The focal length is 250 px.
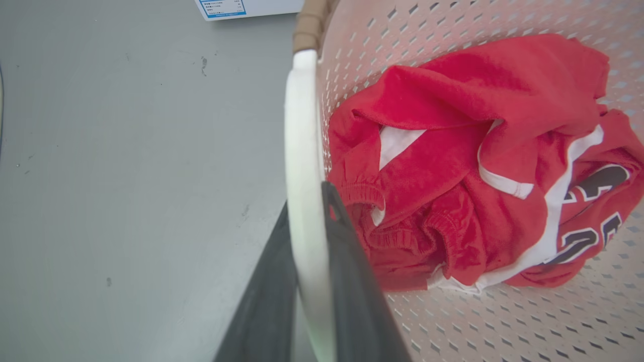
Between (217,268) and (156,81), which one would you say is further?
(156,81)

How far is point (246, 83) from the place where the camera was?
48.0cm

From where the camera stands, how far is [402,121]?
21.9cm

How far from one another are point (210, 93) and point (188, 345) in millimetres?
440

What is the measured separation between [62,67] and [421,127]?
0.70 m

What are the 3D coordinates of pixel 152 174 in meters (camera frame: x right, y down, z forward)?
(-0.307, 0.003, 0.447)

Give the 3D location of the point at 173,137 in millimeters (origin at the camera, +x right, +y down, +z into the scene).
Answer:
(-277, -68, 461)

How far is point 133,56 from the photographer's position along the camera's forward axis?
48.7 centimetres

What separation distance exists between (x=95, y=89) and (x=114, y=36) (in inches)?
4.83

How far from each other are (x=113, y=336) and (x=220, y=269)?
0.682 ft

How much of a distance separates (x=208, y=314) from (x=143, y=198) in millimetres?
234

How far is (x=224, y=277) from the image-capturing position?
403 mm

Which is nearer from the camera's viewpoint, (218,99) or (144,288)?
(144,288)

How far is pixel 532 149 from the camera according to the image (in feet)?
0.64

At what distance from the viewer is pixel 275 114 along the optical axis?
46.9 cm

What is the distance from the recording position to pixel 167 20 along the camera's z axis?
0.50 m

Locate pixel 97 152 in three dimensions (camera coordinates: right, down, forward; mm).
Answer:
(-424, -40, 454)

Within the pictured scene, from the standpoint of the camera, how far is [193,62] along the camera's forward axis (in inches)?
19.14

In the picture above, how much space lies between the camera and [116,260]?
0.41m

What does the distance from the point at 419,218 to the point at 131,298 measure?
473 mm
